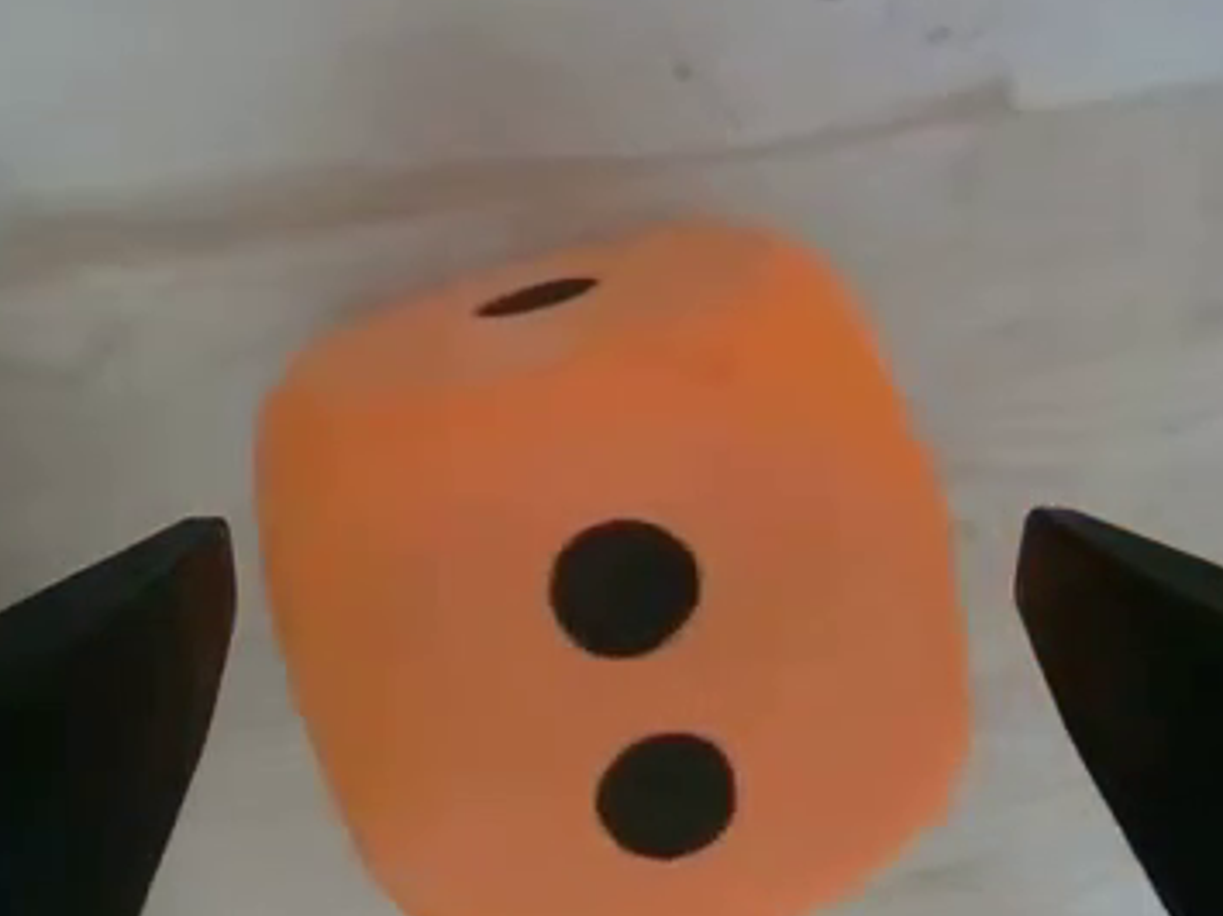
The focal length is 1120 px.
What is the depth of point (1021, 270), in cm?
20.7
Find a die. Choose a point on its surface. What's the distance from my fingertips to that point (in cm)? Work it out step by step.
Where the fingertips would meet: at (619, 551), depth ≈ 11.0 cm
Die: at (601, 501), depth ≈ 12.8 cm
Forward = object depth − fingertip depth = 12.8 − 11.0 = 1.8 cm
Right of the fingertips ≈ 0.0 cm
Down from the fingertips ≈ -0.2 cm
Straight-line distance = √(forward² + right² + down²) = √(1.8² + 0.0² + (-0.2)²) = 1.8 cm
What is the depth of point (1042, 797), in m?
0.235
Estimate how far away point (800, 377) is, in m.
0.131
